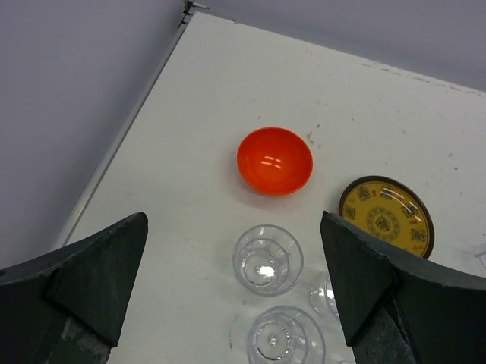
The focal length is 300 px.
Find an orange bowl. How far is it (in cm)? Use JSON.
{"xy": [274, 158], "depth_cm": 46.5}
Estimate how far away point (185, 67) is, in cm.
56.3
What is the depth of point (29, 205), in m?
0.377
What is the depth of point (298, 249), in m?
0.435
